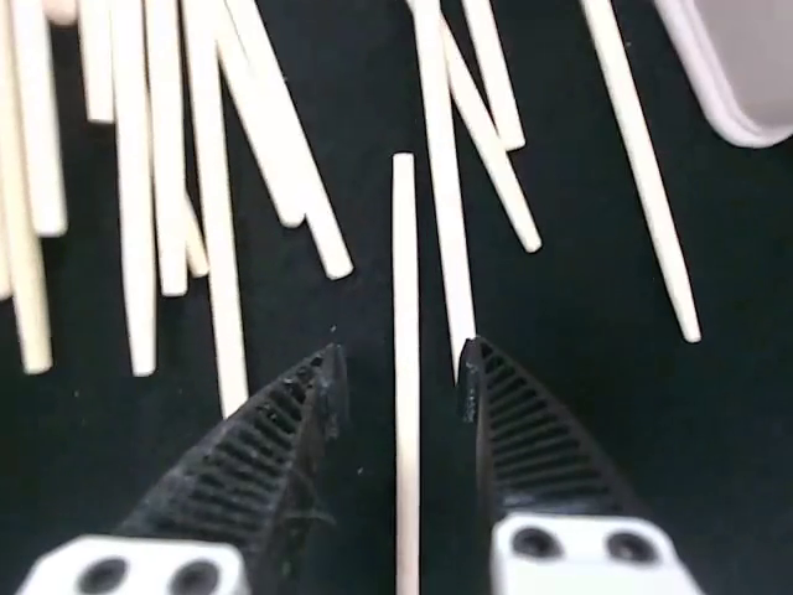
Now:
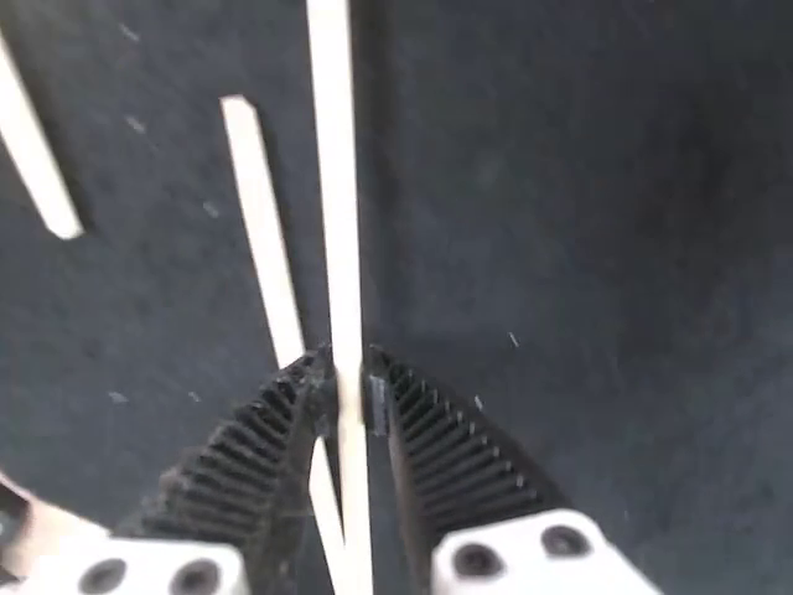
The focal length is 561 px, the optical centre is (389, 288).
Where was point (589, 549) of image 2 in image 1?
on the gripper
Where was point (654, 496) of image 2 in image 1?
out of view
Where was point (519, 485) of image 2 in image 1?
on the gripper
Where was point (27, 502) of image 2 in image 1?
out of view
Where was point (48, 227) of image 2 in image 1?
hidden
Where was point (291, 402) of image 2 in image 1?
on the gripper
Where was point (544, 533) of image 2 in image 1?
on the gripper
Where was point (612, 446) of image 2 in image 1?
out of view
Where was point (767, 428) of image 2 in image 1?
out of view
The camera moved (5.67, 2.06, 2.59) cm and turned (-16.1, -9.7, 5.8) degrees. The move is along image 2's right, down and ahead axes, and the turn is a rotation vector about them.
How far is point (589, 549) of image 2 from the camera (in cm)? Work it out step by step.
Same point in image 1: it moves with the camera, so can't triangulate
Depth ≈ 7.5 cm
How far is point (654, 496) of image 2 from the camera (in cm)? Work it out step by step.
Same point in image 1: out of view, so can't triangulate
Depth ≈ 16.0 cm
